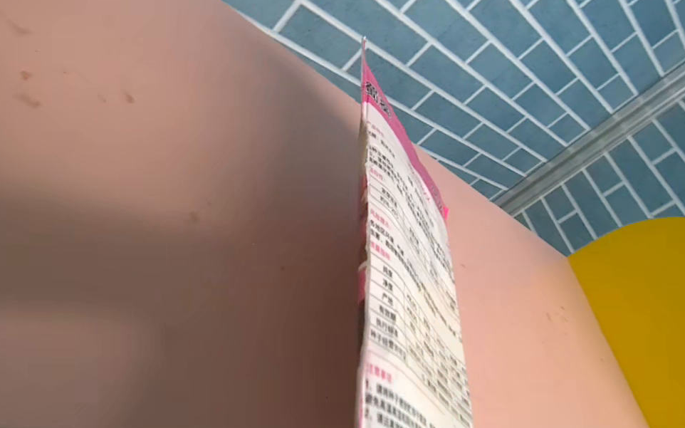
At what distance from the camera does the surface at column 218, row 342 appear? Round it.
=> The camera is 5in from the surface at column 218, row 342.
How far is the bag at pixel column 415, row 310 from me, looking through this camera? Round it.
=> Its depth is about 6in.
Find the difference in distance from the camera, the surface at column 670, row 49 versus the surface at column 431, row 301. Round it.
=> Around 19in, I think.
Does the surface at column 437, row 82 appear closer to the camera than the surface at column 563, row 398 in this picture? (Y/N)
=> N
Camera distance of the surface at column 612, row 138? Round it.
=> 29in, roughly.
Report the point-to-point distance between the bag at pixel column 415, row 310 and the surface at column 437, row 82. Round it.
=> It's about 18in.
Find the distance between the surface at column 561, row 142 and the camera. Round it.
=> Its depth is about 30in.
